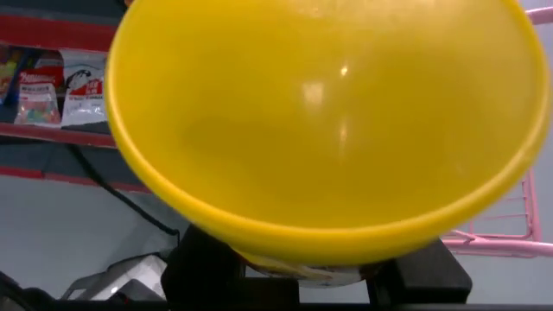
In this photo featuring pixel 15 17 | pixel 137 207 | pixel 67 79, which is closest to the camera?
pixel 15 17

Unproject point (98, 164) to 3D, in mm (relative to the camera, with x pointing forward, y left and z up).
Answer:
(1160, 719, -44)

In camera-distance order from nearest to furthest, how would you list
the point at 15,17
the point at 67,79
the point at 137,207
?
the point at 15,17 < the point at 67,79 < the point at 137,207

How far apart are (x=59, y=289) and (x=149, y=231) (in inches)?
15.45

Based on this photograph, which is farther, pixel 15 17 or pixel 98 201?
pixel 98 201

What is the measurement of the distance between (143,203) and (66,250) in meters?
0.33

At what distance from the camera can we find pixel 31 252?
1131 mm

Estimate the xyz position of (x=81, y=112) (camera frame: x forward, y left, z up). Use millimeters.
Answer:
(768, 523, 111)

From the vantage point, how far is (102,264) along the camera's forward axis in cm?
111.0

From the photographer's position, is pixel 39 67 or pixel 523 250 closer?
pixel 523 250

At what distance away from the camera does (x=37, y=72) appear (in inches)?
31.03

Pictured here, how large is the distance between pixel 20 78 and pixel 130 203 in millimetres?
563

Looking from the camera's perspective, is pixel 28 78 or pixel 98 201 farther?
pixel 98 201

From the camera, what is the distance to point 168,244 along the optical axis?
1109 mm

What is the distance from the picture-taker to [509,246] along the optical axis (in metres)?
0.40

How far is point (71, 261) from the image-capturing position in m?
1.12

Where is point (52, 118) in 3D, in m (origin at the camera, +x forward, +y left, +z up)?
(0.775, 0.608, 0.096)

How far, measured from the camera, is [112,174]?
114.6 centimetres

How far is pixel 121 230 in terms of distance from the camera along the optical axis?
1.14 metres

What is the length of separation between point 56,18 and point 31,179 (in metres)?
1.16

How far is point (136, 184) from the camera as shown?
1.13 m

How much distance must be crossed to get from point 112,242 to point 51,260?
24.5 centimetres

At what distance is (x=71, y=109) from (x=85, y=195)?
0.56 metres
